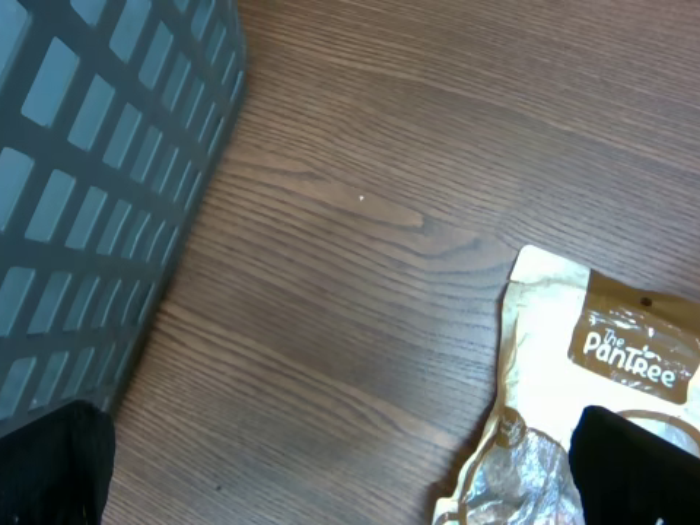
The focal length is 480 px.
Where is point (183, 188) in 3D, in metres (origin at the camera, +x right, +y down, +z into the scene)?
(-0.096, -0.042, 0.268)

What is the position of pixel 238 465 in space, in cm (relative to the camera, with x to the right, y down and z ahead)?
(-7.4, 13.4, 30.8)

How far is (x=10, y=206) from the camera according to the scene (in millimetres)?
145

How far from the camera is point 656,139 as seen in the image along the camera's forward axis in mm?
315

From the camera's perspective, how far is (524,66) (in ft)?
1.07

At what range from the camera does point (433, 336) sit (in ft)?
1.01

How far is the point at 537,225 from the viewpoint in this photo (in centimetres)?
31.3

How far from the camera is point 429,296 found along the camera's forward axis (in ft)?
1.02

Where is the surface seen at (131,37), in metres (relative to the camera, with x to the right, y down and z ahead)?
(-0.082, -0.085, 0.175)

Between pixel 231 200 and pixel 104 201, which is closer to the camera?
pixel 104 201

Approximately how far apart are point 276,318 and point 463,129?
0.18 metres

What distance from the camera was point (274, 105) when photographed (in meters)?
0.34

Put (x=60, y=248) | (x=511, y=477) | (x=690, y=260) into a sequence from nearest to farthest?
(x=60, y=248)
(x=511, y=477)
(x=690, y=260)

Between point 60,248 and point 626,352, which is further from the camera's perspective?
point 626,352

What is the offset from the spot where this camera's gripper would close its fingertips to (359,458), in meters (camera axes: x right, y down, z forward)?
(0.010, 0.092, 0.208)

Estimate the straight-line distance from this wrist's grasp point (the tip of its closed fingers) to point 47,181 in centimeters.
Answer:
13.2

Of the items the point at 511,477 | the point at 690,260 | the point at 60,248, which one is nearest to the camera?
the point at 60,248

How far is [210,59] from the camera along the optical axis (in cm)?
24.5

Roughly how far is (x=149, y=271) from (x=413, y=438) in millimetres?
191

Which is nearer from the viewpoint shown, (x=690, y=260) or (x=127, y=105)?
(x=127, y=105)

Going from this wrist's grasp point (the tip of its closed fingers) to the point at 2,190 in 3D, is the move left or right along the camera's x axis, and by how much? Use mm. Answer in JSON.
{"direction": "left", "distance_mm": 102}

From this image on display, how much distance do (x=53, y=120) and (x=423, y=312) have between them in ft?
0.76

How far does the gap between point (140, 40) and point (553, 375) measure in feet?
0.89

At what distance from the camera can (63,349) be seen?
0.20 metres

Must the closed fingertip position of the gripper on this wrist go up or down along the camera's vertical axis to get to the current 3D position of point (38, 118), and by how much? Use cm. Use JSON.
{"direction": "up", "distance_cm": 7.9}

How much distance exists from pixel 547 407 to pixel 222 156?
0.871 feet

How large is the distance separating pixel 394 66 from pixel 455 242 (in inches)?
5.20
